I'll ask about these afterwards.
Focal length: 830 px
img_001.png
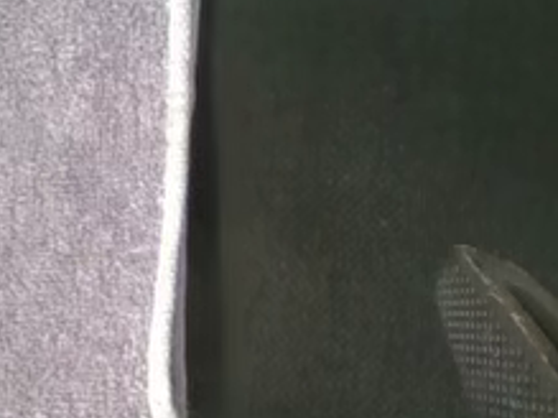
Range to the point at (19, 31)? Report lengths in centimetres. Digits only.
22.8
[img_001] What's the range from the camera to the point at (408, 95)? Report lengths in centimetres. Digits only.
22.8
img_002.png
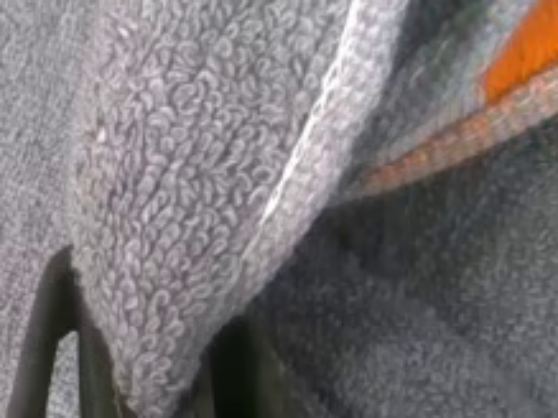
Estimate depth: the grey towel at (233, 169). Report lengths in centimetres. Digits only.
10.5
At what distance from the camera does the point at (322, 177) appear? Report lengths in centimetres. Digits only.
10.7
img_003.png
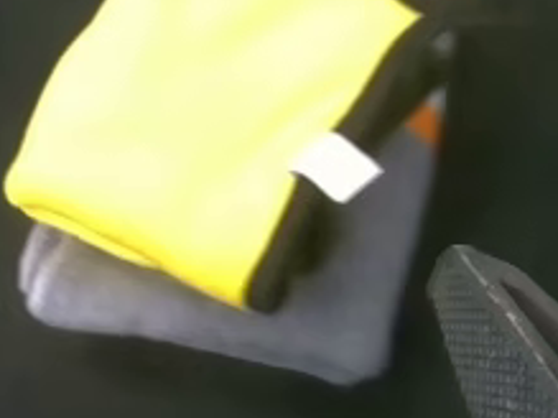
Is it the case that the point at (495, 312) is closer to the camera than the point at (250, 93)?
Yes.
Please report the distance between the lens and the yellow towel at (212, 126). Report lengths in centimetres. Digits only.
32.0
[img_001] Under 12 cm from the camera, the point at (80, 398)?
No.
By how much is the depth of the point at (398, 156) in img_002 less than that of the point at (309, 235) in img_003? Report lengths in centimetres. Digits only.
16.3
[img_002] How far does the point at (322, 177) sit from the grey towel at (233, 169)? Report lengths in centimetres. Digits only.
1.1
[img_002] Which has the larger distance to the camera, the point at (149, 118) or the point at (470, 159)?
point at (470, 159)
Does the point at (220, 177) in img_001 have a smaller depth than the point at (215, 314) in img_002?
No.
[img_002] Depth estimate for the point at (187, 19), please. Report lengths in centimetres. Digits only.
10.8
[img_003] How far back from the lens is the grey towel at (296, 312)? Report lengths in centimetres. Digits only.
32.2
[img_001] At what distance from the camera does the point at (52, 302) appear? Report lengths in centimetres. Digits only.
22.0
